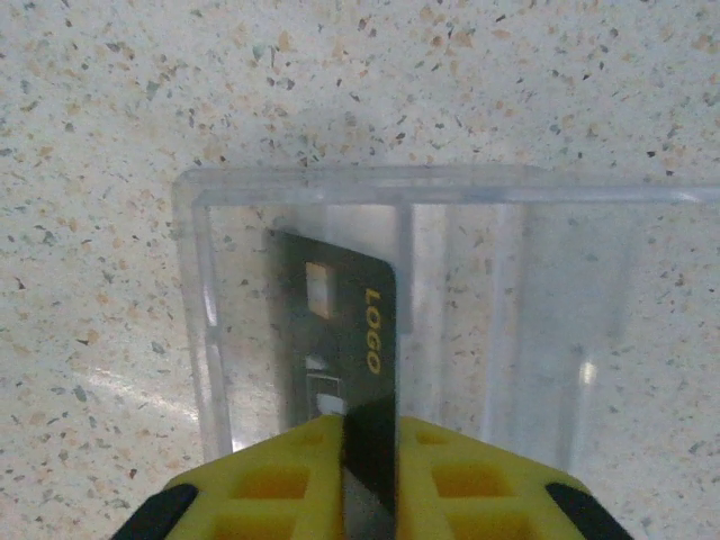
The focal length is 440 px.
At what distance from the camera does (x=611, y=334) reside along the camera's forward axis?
0.437 feet

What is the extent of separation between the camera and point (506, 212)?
121 mm

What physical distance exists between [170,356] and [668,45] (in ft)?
0.520

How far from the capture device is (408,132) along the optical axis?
11.4 cm

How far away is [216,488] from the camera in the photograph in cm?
6.3

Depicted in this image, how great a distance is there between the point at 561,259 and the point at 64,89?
13.7 cm

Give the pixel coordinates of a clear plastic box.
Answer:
(506,305)

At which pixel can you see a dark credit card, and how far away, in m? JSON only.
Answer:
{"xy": [339, 326], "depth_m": 0.091}

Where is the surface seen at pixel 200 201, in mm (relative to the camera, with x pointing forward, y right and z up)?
(114, -42, 19)

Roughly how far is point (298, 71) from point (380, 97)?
0.070ft

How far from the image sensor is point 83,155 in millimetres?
109

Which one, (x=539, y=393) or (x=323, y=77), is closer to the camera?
(x=323, y=77)

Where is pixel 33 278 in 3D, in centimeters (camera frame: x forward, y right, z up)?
(11.6, -8.7, -0.1)

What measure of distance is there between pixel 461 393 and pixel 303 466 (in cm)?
7.6

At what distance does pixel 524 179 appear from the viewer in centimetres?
12.0

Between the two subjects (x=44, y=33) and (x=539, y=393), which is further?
(x=539, y=393)

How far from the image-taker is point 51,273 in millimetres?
116

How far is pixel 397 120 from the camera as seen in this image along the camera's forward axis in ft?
0.372

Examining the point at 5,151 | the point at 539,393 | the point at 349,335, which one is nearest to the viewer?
the point at 349,335
